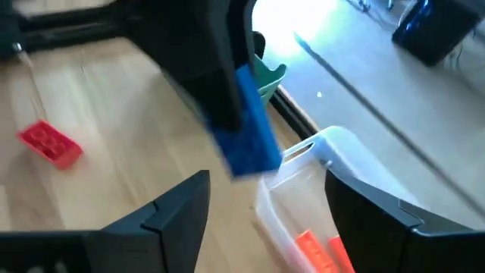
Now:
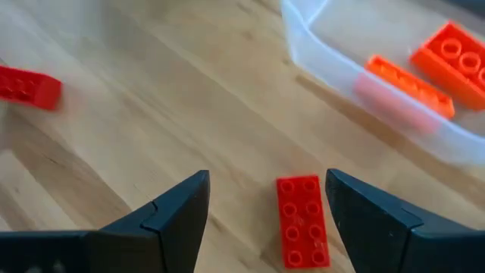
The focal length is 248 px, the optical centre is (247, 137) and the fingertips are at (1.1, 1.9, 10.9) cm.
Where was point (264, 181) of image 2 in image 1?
out of view
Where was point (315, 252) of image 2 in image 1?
out of view
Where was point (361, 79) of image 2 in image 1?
[291, 246]
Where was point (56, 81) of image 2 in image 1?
[80, 151]
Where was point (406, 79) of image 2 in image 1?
[321, 256]
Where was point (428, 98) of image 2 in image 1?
out of view
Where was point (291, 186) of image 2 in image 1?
out of view
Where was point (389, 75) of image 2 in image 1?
[309, 250]
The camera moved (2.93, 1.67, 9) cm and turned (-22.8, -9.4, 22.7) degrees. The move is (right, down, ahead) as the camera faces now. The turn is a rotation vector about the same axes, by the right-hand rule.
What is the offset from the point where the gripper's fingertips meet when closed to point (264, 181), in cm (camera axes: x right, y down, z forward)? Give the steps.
Match in image 1: out of view, so can't triangulate
Estimated depth: about 20.5 cm
Right of the camera = (x - centre x) * depth / focal length = (264 - 247) * 20.5 / 248 = 1.4 cm
Down from the camera = (y - centre y) * depth / focal length = (181 - 137) * 20.5 / 248 = 3.6 cm
From the fingertips = (right, down, depth) - fingertips = (1.4, 3.6, 20.5) - (1.1, 1.9, 10.9) = (0.3, 1.7, 9.6) cm
Between the fingers? no
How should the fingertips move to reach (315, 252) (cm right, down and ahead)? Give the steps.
Match in image 1: out of view, so can't triangulate
Estimated depth: about 17.0 cm
Right of the camera = (x - centre x) * depth / focal length = (315 - 247) * 17.0 / 248 = 4.7 cm
Down from the camera = (y - centre y) * depth / focal length = (252 - 137) * 17.0 / 248 = 7.9 cm
From the fingertips = (right, down, depth) - fingertips = (4.7, 7.9, 17.0) - (1.1, 1.9, 10.9) = (3.6, 6.0, 6.1) cm
Between the fingers? no
